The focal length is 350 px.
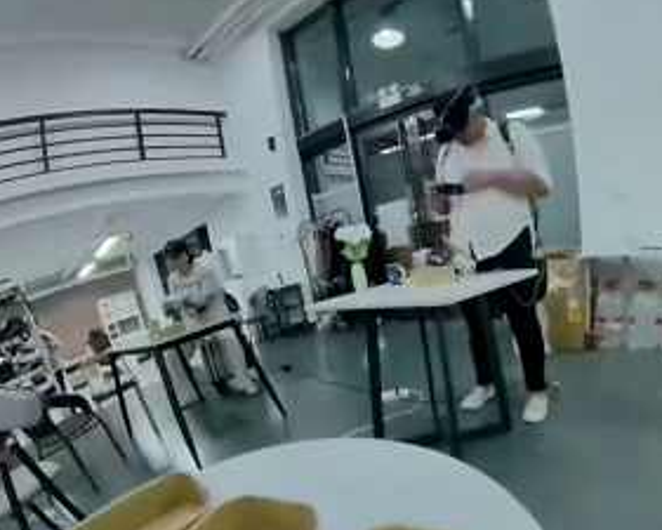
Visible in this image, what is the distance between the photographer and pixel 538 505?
87.7cm

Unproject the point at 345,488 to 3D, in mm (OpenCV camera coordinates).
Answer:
(7, 233, 329)

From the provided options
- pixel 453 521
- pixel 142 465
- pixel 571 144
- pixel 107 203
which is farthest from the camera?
pixel 107 203

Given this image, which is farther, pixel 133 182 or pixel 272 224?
pixel 272 224

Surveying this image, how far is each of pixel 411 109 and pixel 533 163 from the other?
290.1cm

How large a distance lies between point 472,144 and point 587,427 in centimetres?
142.5

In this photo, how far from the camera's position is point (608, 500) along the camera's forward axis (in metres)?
0.785

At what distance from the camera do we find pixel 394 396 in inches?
81.26

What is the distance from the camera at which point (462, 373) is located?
227.7 cm

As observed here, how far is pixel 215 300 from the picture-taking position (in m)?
3.113

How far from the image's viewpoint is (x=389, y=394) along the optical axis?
2.105 m

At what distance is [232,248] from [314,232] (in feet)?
5.207

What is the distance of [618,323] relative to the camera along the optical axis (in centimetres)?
215.8

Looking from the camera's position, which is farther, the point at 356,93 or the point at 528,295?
the point at 356,93

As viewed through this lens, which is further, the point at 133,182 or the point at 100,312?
the point at 100,312

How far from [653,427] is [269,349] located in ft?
13.187

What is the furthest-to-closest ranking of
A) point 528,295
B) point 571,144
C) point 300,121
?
1. point 300,121
2. point 571,144
3. point 528,295

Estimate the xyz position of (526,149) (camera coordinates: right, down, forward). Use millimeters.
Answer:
(801, -551, 1467)

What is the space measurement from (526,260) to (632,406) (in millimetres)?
980

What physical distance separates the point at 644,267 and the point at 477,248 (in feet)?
5.932

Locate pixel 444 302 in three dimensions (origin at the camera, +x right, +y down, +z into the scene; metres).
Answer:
(0.308, 0.093, 0.959)

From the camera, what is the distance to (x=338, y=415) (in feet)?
6.697

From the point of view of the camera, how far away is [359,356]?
10.509ft
